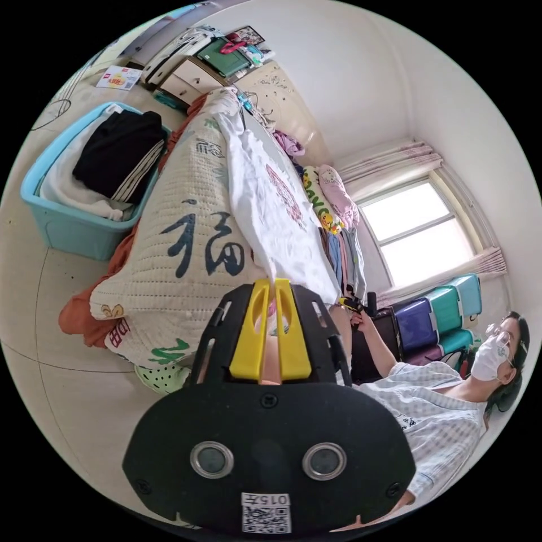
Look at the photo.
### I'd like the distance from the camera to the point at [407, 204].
1.88 m

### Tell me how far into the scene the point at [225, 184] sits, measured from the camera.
0.24 m

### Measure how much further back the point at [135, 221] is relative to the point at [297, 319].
0.19 m

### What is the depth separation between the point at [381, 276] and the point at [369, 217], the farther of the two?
0.38 m

